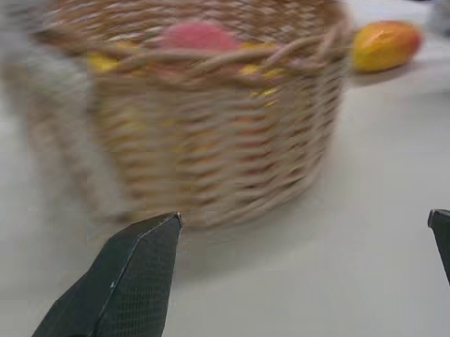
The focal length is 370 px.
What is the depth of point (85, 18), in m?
0.271
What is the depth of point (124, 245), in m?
0.072
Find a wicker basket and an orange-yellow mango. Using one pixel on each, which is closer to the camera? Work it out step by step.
Wicker basket: pixel (219, 150), depth ≈ 17.1 cm
Orange-yellow mango: pixel (384, 45), depth ≈ 39.9 cm
Comparison: 17.1 < 39.9
Closer: wicker basket
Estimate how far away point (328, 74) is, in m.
0.178
